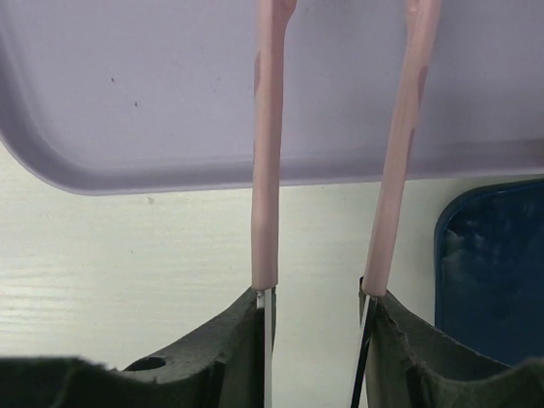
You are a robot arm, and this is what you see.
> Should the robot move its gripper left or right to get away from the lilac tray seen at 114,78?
right
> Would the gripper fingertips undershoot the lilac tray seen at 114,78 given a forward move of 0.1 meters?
no
